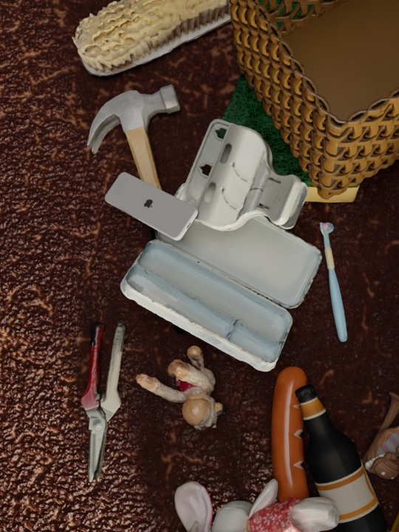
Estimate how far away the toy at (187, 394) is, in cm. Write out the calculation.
Edges: (170, 362), (205, 428)
Actual size ~ 9.1 cm
Size in the image = sqrt((205 - 170)**2 + (428 - 362)**2) = 75 px
Focal length ~ 680 px
Depth = focal length * actual size / size in the image = 680 * 9.1 / 75 = 82.5 cm
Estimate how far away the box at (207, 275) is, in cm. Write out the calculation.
Edges: (105, 199), (302, 301)
Actual size ~ 27.0 cm
Size in the image = sqrt((302 - 105)**2 + (301 - 199)**2) = 222 px
Depth = focal length * actual size / size in the image = 680 * 27.0 / 222 = 82.7 cm
